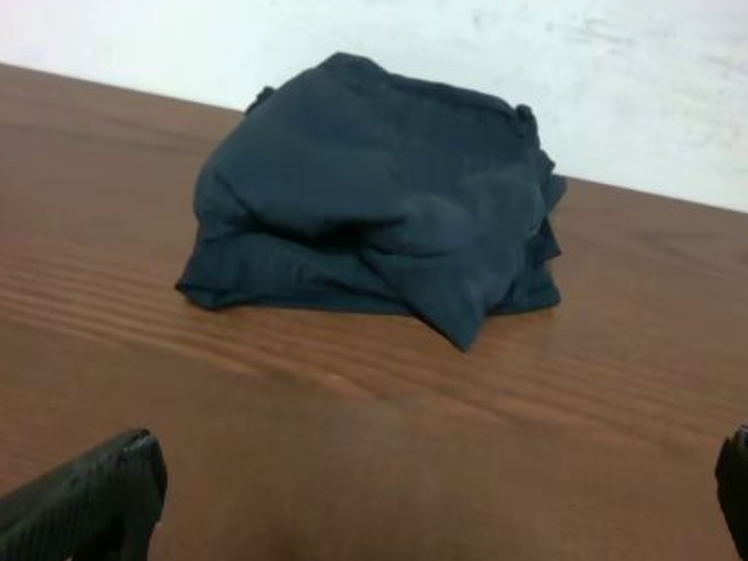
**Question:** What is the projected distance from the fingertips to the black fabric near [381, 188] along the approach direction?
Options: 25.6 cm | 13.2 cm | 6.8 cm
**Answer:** 25.6 cm

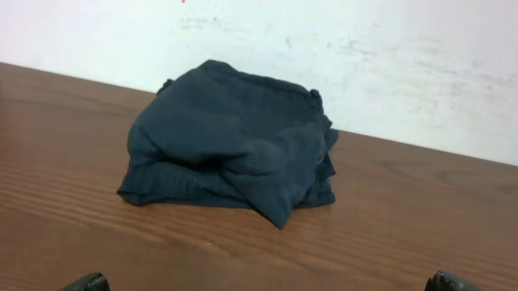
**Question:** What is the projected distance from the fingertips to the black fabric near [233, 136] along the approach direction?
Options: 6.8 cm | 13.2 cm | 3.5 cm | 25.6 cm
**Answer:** 25.6 cm

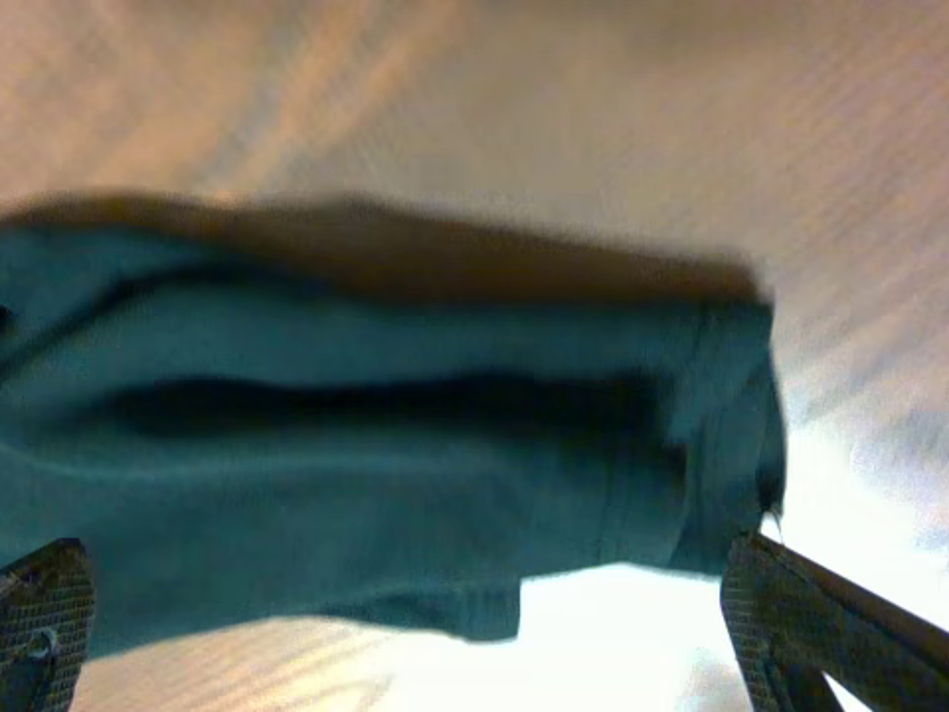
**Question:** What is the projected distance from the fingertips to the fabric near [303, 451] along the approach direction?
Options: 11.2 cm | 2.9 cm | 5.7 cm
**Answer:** 11.2 cm

